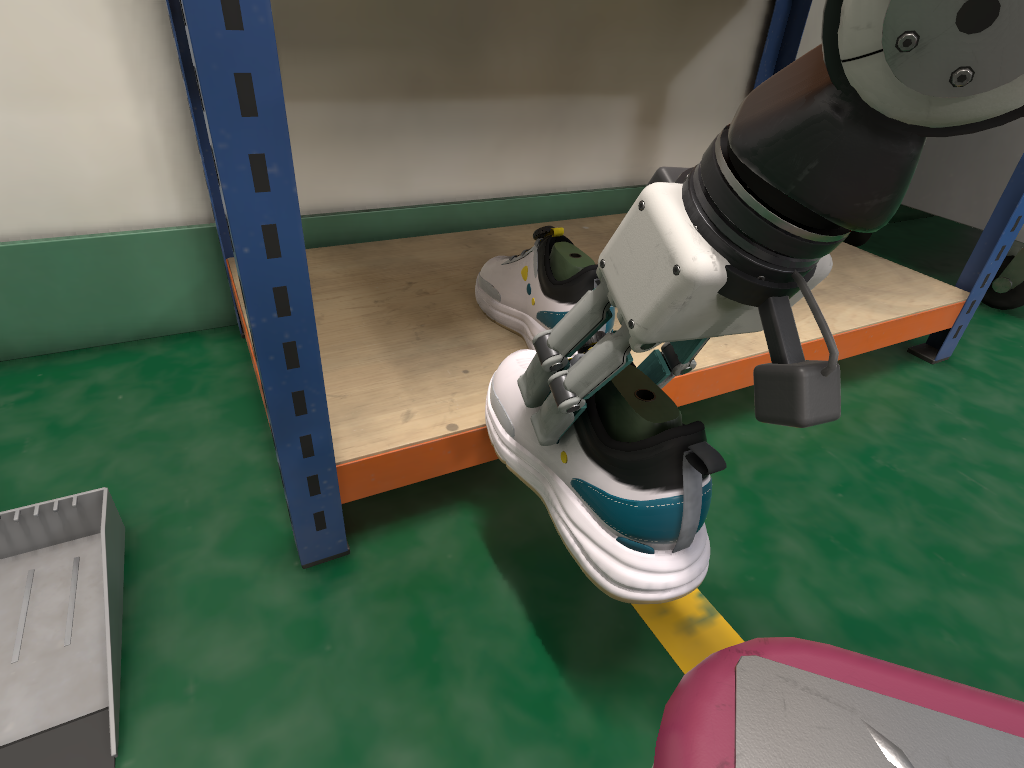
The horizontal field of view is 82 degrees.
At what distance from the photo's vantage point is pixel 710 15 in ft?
2.979

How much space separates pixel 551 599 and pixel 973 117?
0.409m

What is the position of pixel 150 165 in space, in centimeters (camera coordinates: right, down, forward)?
(-41.7, -25.2, 68.1)

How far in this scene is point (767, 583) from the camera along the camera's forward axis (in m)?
0.501

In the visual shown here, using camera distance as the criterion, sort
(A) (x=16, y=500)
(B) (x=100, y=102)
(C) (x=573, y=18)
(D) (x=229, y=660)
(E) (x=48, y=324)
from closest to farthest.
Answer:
(D) (x=229, y=660) → (A) (x=16, y=500) → (B) (x=100, y=102) → (E) (x=48, y=324) → (C) (x=573, y=18)

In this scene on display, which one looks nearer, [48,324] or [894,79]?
[894,79]

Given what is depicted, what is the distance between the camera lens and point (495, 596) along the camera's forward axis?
47.5cm

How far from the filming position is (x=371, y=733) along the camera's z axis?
0.383 metres

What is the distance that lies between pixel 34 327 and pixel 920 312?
3.555ft

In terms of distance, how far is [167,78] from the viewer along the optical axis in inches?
25.47

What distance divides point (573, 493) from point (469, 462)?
17.7 cm

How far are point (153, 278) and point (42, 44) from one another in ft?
0.833

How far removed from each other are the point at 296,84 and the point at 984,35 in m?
0.725

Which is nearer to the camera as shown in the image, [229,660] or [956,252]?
[229,660]

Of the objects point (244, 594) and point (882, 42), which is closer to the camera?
point (882, 42)

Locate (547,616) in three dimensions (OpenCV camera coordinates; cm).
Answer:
(2.8, 18.2, 46.2)

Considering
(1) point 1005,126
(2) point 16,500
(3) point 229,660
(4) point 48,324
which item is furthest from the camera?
(1) point 1005,126

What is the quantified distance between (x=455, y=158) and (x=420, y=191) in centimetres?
6.8

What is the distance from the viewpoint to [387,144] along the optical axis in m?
0.789

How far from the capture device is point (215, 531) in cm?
51.3

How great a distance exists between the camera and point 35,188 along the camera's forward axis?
0.645m

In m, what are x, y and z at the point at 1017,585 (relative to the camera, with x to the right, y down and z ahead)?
(0.441, 0.176, 0.515)

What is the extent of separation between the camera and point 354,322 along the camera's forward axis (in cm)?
63.2
